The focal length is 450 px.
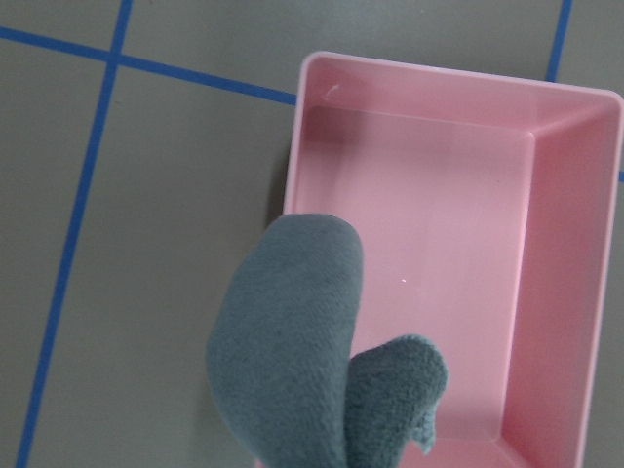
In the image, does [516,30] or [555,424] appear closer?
[555,424]

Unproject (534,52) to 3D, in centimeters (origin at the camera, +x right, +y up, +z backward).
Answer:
(21.4, 17.4, -43.4)

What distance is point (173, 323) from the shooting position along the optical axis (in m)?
0.41

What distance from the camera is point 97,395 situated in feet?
1.35

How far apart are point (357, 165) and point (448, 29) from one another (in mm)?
157

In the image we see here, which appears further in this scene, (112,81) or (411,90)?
(112,81)

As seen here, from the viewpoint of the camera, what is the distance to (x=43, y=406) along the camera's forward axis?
407 millimetres

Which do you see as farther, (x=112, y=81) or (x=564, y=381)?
(x=112, y=81)

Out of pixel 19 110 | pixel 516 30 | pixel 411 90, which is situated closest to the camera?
pixel 411 90

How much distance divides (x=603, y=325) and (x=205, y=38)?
1.545ft

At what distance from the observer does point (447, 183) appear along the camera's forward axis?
1.398 ft

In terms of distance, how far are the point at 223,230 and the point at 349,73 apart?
0.18m

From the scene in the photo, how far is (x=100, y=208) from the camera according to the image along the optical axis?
0.41 meters

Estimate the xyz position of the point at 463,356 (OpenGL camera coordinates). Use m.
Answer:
(0.144, -0.118, -0.431)

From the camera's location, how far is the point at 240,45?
1.352 ft

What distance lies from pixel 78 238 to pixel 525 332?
419 millimetres

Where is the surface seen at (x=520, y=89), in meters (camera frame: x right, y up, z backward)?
(0.156, 0.108, -0.340)

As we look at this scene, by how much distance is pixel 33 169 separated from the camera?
0.40 m

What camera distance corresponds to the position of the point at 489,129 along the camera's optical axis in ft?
1.40

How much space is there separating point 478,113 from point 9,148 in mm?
417

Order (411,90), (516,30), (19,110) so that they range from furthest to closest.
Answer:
(516,30) > (19,110) > (411,90)

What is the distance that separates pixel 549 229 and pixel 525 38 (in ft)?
0.61

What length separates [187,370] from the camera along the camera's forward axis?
1.362 feet
